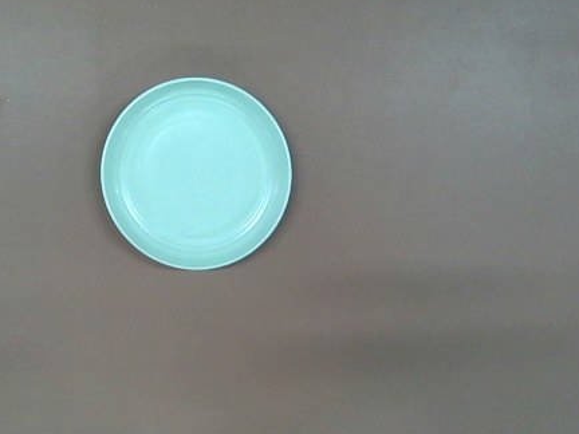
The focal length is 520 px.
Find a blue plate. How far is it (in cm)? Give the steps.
Location: (196, 157)
Endpoints: (101, 173), (291, 173)
Apparent size = 291 − 101 = 190 px
Real size ≈ 19.9 cm
Distance = focal length × real size ÷ apparent size = 520 × 19.9 ÷ 190 = 54.5 cm
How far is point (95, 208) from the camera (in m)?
0.57
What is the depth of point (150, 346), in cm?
60.5
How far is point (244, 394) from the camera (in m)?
0.62
